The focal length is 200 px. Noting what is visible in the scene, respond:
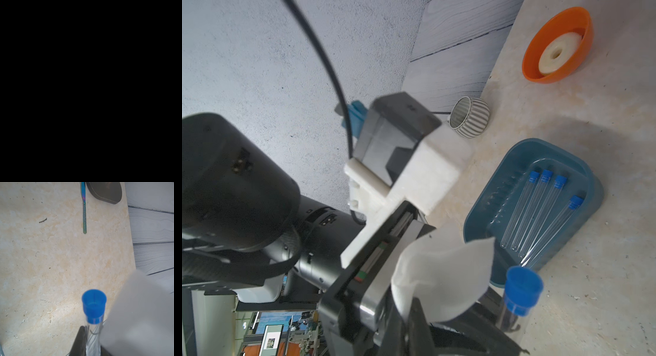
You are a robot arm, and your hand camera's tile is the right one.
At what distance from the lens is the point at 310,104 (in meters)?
0.50

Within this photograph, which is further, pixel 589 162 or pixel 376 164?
pixel 589 162

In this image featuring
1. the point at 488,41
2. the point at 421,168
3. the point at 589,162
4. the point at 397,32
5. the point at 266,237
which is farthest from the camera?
the point at 488,41

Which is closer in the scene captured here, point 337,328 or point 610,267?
point 337,328

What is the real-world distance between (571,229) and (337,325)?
0.34m

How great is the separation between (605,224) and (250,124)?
72.5cm

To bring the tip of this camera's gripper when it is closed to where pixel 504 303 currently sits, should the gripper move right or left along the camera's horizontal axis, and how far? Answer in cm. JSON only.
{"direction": "right", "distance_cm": 5.1}

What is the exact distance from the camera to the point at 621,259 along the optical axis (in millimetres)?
280

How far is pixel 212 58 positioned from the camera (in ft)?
1.32

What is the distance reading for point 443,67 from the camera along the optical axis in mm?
566

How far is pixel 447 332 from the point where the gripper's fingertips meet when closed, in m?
0.04

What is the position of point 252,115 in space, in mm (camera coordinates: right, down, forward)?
(-401, -139, 464)

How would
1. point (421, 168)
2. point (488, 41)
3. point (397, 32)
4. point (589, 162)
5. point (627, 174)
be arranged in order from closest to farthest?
point (421, 168)
point (627, 174)
point (589, 162)
point (397, 32)
point (488, 41)

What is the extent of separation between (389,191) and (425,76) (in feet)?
1.78

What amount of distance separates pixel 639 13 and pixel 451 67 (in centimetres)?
34.4

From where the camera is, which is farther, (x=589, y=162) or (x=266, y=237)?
(x=589, y=162)

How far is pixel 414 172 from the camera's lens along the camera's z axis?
0.262 ft

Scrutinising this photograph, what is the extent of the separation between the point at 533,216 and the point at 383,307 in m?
0.37

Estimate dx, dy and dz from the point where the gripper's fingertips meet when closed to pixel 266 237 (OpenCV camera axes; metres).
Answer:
(-0.090, -0.021, 0.025)

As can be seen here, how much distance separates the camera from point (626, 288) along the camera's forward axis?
0.882 ft

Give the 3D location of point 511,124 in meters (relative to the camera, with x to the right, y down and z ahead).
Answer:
(0.213, -0.114, 0.483)

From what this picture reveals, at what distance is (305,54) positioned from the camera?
45.4cm

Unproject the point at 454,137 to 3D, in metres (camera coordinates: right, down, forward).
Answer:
(0.015, -0.016, 0.088)

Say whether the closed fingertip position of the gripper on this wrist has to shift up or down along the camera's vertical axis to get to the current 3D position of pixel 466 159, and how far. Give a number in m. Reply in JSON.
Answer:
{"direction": "up", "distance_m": 0.062}

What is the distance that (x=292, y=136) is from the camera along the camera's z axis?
1.681 feet

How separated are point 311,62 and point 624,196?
62.4 cm

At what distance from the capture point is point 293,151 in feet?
1.73
